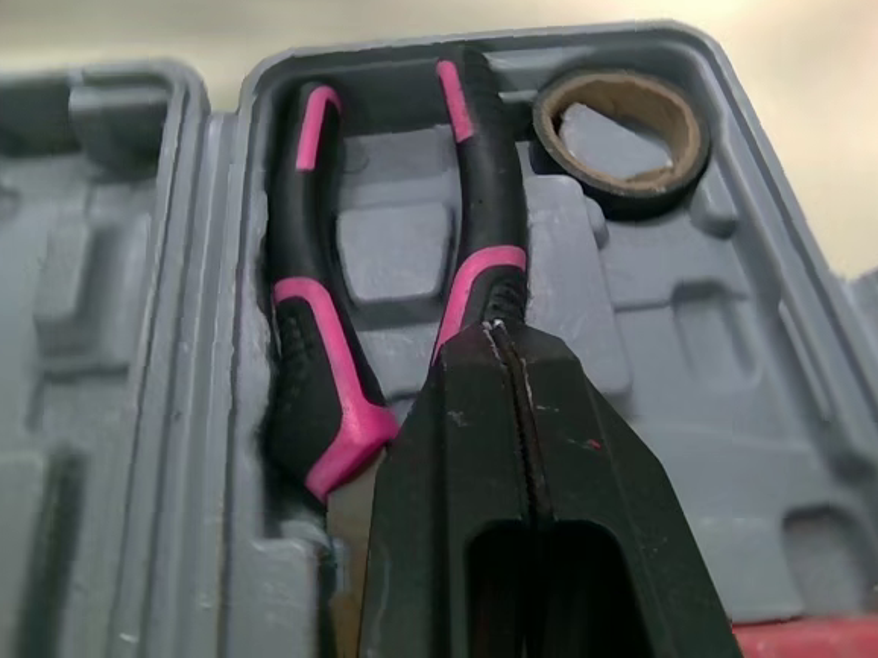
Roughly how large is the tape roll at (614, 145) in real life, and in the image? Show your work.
Real span ≈ 4.1 cm
Edge pixels: (533, 145), (708, 145)
Span in pixels = 708 - 533 = 175 px
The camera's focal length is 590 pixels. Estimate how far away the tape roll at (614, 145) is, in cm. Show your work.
Distance from the camera = focal length · real span / span in pixels = 590 · 4.1 / 175 = 13.8 cm
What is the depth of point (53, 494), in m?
0.103
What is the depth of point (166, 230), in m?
0.121
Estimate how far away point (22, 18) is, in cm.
18.1
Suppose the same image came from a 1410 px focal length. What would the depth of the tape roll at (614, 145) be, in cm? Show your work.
Distance from the camera = focal length · real span / span in pixels = 1410 · 4.1 / 175 = 33.0 cm
